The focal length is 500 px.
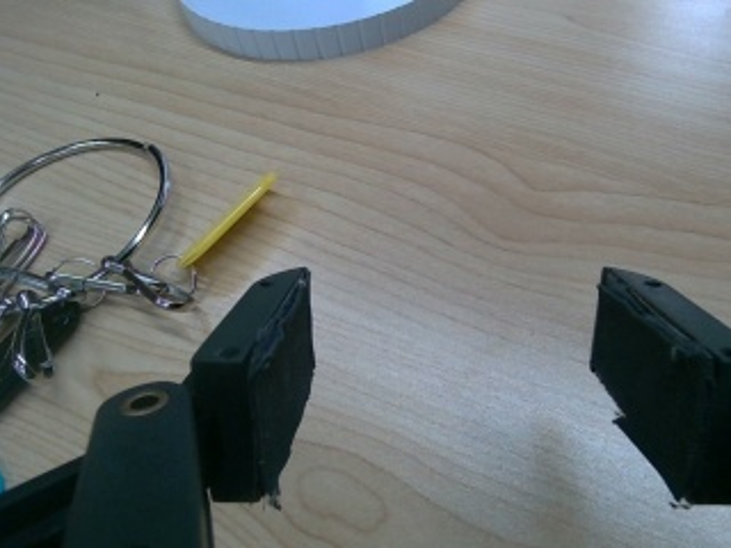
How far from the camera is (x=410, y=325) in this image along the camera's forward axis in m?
0.154

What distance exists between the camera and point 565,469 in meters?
0.124

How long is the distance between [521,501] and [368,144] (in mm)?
140

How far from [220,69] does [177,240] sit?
0.337 feet

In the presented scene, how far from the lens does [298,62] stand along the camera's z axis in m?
0.238

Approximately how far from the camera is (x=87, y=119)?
239 mm

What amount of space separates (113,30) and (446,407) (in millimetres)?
272

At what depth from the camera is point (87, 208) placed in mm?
206

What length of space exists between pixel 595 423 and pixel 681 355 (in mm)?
69

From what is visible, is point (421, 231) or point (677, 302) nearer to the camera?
point (677, 302)

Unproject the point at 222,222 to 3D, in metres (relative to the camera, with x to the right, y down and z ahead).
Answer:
(-0.048, -0.018, 0.174)

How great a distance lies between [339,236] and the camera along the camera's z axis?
0.177 m

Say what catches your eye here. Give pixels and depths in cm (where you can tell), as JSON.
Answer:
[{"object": "key ring", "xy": [53, 250]}, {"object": "yellow tag", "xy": [229, 218], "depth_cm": 17.4}]

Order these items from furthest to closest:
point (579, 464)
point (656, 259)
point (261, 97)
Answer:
1. point (261, 97)
2. point (656, 259)
3. point (579, 464)

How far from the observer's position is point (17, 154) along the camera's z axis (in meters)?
0.233

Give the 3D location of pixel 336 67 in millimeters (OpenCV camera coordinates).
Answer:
(-13, -96, 232)

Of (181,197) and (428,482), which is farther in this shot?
(181,197)

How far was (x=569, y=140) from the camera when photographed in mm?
184
